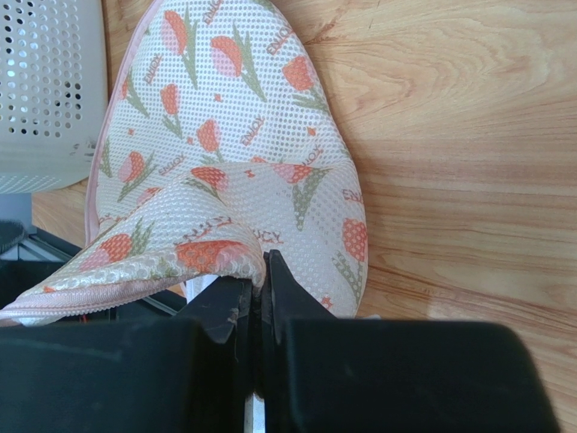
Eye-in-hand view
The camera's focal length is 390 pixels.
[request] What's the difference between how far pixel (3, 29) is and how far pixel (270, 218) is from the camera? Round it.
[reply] Roughly 14 cm
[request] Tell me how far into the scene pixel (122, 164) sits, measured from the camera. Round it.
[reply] Roughly 34 cm
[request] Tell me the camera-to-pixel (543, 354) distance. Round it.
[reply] Roughly 17 cm
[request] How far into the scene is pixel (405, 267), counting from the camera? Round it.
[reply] Roughly 21 cm
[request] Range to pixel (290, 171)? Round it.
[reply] Roughly 21 cm
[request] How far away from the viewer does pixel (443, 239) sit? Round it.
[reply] Roughly 20 cm
